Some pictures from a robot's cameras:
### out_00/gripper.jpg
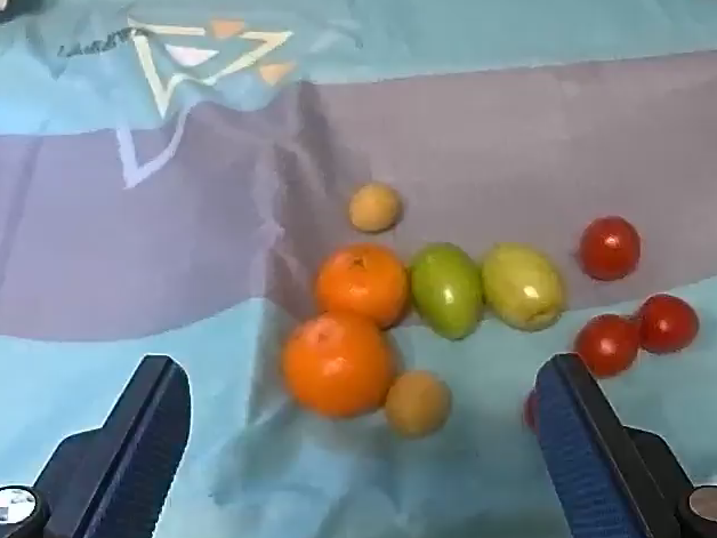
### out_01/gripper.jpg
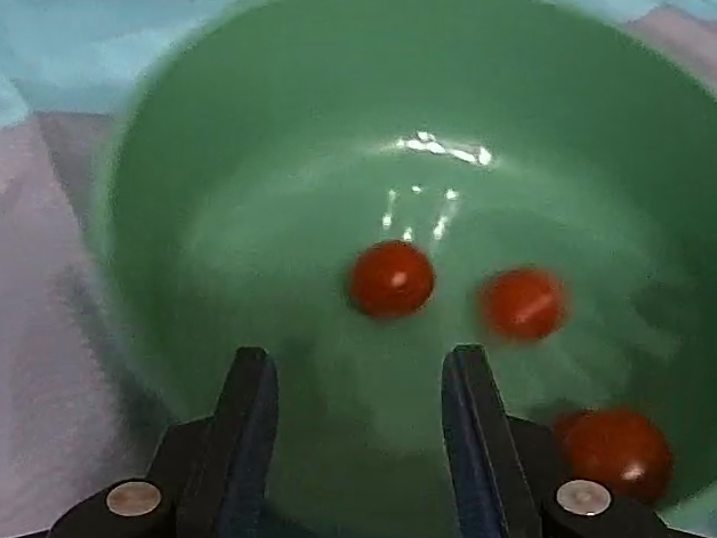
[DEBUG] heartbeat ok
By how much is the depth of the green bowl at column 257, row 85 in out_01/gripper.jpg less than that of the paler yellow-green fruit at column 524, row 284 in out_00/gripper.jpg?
6.9 cm
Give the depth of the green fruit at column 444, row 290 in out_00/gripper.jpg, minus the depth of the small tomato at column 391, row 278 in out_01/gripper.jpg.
8.3 cm
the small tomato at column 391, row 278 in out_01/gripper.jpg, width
3.0 cm
